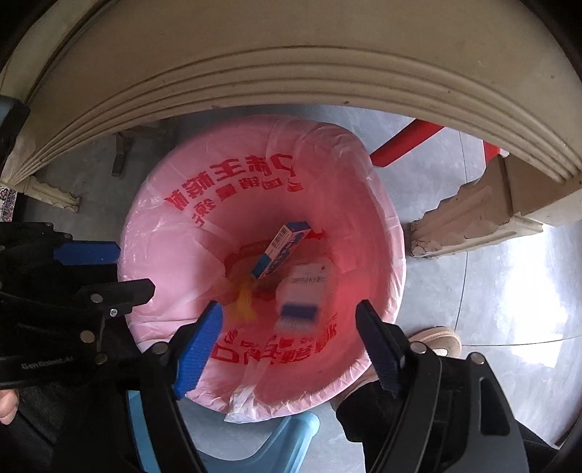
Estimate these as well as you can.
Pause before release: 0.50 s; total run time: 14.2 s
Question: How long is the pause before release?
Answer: 0.50 s

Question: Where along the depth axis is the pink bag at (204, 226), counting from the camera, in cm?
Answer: 27.5

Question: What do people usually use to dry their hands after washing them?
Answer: A towel

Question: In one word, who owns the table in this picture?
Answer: Can't tell

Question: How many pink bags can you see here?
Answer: One

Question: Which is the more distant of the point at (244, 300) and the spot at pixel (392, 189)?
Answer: spot at pixel (392, 189)

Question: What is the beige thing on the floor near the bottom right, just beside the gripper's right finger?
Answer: A shoe

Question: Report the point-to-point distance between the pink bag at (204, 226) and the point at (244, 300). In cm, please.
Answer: 13.7

